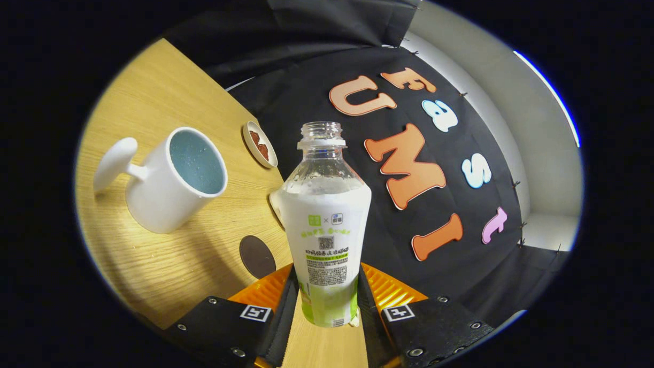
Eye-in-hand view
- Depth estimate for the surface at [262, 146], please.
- Around 47 cm
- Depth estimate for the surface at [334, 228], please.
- Around 9 cm
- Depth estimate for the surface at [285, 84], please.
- Around 81 cm
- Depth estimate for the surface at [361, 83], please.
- Around 81 cm
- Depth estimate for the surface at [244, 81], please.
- Around 78 cm
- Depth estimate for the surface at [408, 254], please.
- Around 63 cm
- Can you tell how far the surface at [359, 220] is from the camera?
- Around 10 cm
